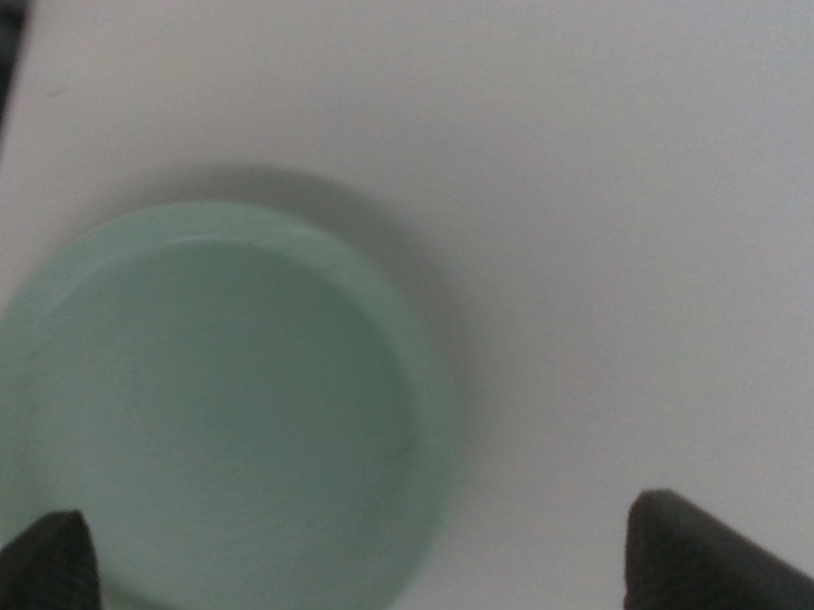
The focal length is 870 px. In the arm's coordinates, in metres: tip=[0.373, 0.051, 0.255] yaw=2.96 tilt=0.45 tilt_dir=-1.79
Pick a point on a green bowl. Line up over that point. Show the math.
Green bowl: at (214, 401)
Going straight down, the gripper lands at: (350, 456)
Offset right in the picture ≈ -0.053 m
Offset up in the picture ≈ 0.024 m
Picture right, in the arm's axes = (cos(yaw), sin(yaw)) = (cos(2.96), sin(2.96)) = (-0.984, 0.181)
Picture up, in the arm's axes = (-sin(yaw), cos(yaw)) = (-0.181, -0.984)
Move = offset right × picture right + offset up × picture up = -0.053 × (-0.984, 0.181) + 0.024 × (-0.181, -0.984) = (0.048, -0.033) m
New position = tip + move = (0.373, 0.051) + (0.048, -0.033) = (0.421, 0.018) m
Distance to move = √(0.048² + (-0.033)²) = 0.058 m
Lined up before moving (within 0.02 m)? 0.058 ≥ 0.02, so no
